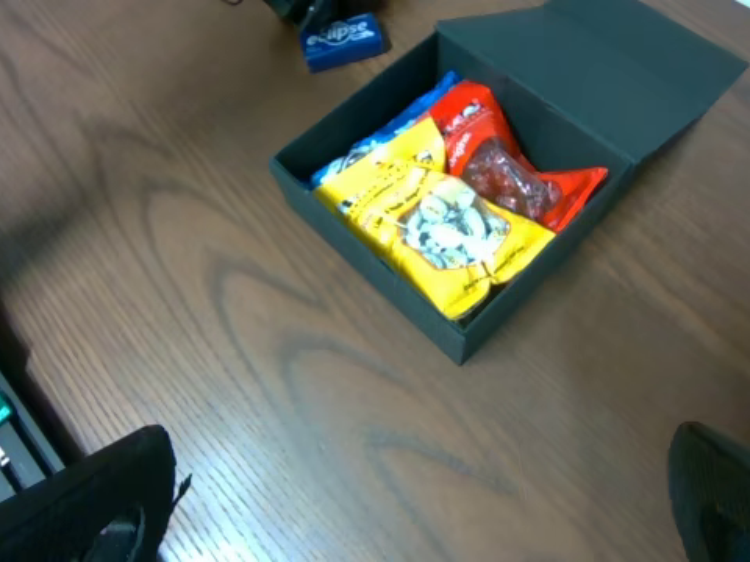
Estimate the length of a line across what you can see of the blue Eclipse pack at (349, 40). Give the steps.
True size ≈ 7.8 cm
Edges: (303, 54), (380, 31)
Size in pixels = √((380 − 303)² + (54 − 31)²) = 80 px
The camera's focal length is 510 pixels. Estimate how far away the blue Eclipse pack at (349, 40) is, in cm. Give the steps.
Depth = focal length × true size ÷ size in pixels = 510 × 7.8 ÷ 80 = 49.7 cm
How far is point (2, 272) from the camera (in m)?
0.432
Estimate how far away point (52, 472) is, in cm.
35.2
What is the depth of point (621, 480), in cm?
35.2
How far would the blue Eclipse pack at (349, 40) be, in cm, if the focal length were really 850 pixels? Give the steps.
Depth = focal length × true size ÷ size in pixels = 850 × 7.8 ÷ 80 = 82.9 cm
